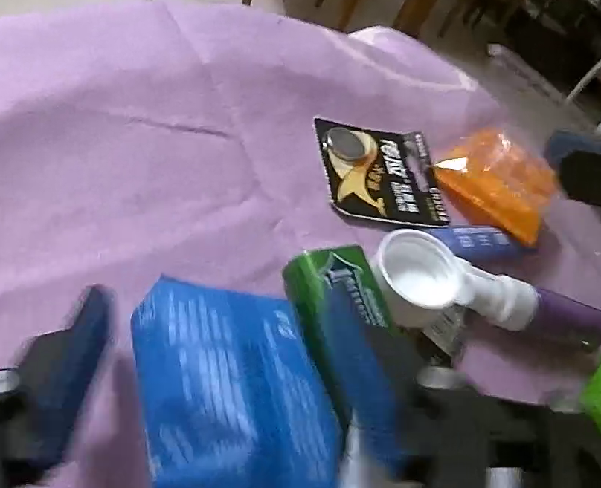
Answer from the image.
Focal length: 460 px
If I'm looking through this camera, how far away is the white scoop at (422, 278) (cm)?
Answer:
17.0cm, roughly.
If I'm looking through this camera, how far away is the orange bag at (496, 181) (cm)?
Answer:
22.9cm, roughly.
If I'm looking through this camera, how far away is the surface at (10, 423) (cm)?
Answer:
6.2cm, roughly.
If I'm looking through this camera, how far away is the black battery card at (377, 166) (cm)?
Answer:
21.3cm, roughly.
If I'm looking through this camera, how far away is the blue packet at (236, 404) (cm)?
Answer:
8.9cm, roughly.
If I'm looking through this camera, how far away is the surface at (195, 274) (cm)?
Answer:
15.2cm, roughly.
